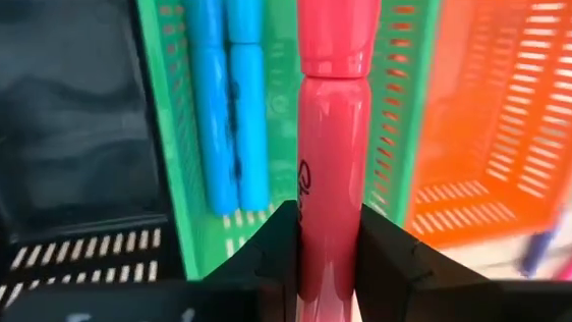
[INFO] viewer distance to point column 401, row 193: 16.6 cm.
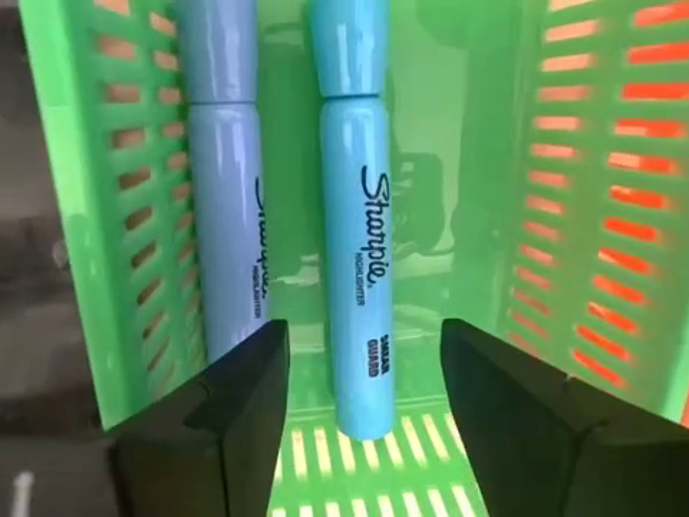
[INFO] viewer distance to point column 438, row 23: 11.6 cm.
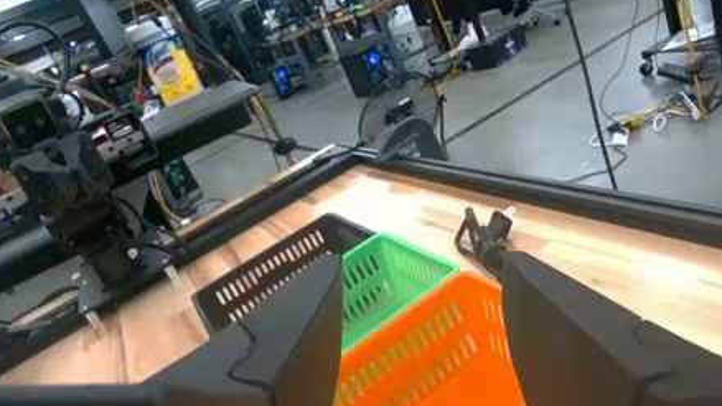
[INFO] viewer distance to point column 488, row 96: 392.2 cm.
